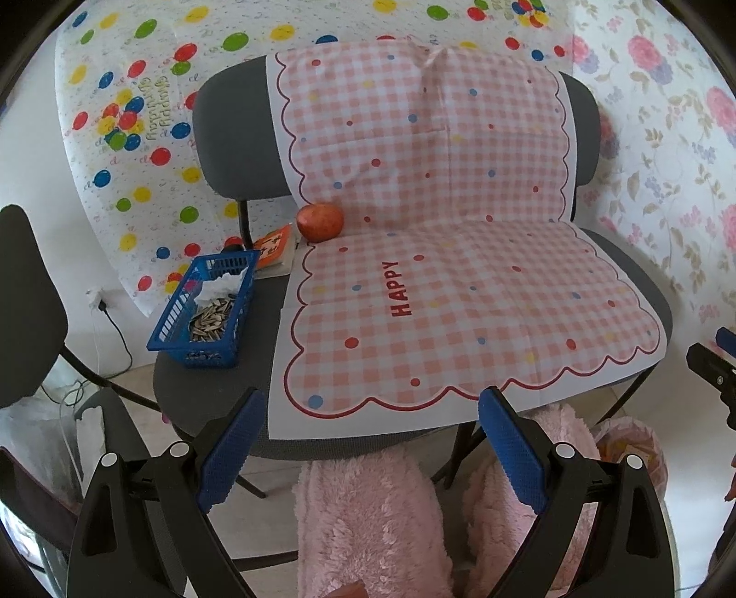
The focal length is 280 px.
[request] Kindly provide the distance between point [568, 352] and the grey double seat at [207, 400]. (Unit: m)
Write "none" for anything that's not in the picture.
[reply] 0.413
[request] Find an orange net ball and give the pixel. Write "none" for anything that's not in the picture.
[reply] none
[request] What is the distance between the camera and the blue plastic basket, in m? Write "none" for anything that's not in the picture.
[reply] 0.324
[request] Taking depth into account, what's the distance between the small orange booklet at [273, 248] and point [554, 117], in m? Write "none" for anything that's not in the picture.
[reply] 0.589
